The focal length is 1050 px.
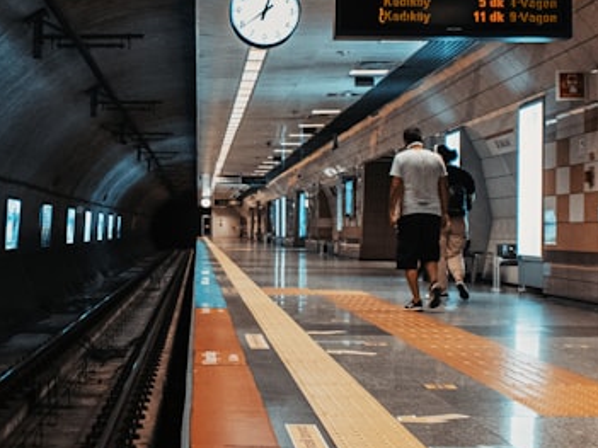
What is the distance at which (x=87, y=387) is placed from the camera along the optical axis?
10151 mm

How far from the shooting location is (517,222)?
696 inches

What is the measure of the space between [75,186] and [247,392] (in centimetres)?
1804

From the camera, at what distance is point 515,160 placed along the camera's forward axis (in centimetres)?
1712

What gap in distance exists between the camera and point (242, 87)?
2058cm

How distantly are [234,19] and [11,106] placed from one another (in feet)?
11.6

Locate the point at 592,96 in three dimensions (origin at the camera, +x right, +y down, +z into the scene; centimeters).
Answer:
(355, -157, 1333)

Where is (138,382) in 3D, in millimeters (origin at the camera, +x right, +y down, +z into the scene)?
(-1479, 1459, 9559)

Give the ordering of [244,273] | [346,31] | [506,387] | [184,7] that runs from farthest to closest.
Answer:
[244,273]
[184,7]
[346,31]
[506,387]

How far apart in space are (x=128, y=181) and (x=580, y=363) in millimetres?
26990

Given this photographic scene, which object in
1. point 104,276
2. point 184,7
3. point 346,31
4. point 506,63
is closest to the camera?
point 346,31

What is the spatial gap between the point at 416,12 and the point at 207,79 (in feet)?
29.3

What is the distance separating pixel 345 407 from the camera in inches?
213

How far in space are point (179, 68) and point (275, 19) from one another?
6669 millimetres

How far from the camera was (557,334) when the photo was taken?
31.5ft

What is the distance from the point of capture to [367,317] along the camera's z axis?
1080cm

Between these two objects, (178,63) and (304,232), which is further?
(304,232)

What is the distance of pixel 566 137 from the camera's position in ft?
46.9

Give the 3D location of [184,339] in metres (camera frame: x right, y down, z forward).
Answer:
(-1.46, 1.47, 13.21)

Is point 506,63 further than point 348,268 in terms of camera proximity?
No

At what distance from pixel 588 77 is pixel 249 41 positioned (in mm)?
4558

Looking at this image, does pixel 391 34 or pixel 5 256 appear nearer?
pixel 391 34

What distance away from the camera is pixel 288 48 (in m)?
16.8
